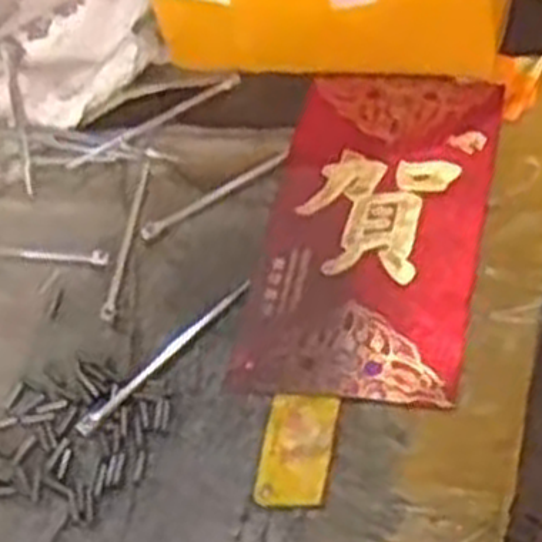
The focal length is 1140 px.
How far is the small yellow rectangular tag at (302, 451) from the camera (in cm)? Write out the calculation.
Edge pixels: (307, 396), (287, 508)
True size ≈ 4.0 cm
Size in pixels = √((307 - 287)² + (508 - 396)²) = 114 px
Depth = focal length × true size / size in pixels = 1140 × 4.0 / 114 = 40.0 cm
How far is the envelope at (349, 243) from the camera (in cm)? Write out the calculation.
Edge pixels: (398, 76), (345, 399)
True size ≈ 13.2 cm
Size in pixels = √((398 - 345)² + (399 - 76)²) = 327 px
Depth = focal length × true size / size in pixels = 1140 × 13.2 / 327 = 46.0 cm
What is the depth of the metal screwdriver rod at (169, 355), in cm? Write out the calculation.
Edge pixels: (77, 434), (246, 280)
True size ≈ 8.7 cm
Size in pixels = √((246 - 77)² + (434 - 280)²) = 229 px
Depth = focal length × true size / size in pixels = 1140 × 8.7 / 229 = 43.3 cm
